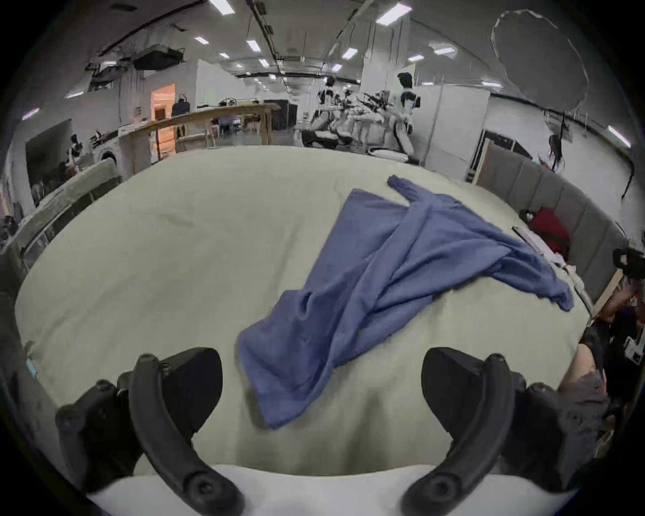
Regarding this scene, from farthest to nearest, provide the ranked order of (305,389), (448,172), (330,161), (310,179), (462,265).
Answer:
(448,172)
(330,161)
(310,179)
(462,265)
(305,389)

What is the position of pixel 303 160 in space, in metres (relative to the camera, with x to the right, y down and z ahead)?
(-0.068, -0.354, 0.626)

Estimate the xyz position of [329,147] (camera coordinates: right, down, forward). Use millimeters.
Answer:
(126, -2164, 3307)

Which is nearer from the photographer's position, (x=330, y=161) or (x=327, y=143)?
(x=330, y=161)

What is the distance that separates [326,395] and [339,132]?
5.031 meters

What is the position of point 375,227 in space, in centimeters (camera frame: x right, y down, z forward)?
(7.7, -4.6, 27.3)

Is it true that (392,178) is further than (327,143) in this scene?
No

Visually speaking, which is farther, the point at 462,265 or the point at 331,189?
the point at 331,189

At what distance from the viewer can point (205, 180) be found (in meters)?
0.405

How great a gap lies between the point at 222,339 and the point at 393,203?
36.0 centimetres

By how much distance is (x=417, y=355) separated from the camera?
134mm

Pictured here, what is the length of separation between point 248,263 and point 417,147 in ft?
12.942

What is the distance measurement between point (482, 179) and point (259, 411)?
5.155ft

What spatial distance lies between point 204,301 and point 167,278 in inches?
2.51

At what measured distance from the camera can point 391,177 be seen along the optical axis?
49.3cm

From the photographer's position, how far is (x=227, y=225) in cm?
25.0

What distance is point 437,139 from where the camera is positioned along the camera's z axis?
243.3 centimetres

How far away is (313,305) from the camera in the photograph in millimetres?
154

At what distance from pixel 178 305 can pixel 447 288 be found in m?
0.283

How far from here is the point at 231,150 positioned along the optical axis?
752 millimetres

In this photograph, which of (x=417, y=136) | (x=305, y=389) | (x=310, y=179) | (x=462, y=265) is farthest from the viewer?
(x=417, y=136)

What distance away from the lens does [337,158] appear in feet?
2.354

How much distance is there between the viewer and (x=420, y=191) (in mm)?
429
